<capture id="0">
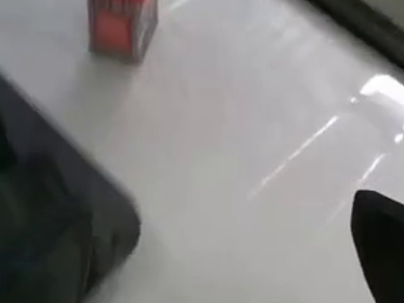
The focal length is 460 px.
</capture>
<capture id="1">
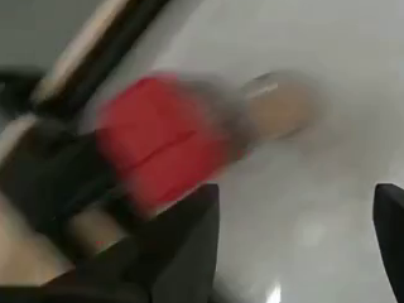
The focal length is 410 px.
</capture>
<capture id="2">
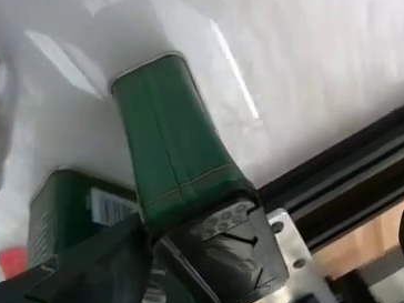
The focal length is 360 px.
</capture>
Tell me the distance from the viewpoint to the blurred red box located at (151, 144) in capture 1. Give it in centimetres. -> It's about 22.5 centimeters away.
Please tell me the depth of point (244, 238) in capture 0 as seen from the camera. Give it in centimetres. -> The camera is 33.0 centimeters from point (244, 238) in capture 0.
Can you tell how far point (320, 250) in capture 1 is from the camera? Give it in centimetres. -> 29.0 centimeters from the camera.
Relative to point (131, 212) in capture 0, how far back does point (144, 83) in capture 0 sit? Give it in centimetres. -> Roughly 14.5 centimeters.
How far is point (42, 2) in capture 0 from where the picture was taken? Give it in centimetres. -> The depth is 41.0 centimeters.
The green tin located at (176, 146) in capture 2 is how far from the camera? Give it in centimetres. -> Roughly 10.7 centimeters.
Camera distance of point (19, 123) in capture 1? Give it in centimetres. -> About 33.0 centimeters.
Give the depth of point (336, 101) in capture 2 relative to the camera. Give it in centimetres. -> It's about 18.7 centimeters away.
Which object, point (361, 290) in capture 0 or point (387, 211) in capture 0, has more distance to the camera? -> It would be point (361, 290) in capture 0.
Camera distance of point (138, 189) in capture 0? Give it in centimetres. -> It's about 33.6 centimeters away.
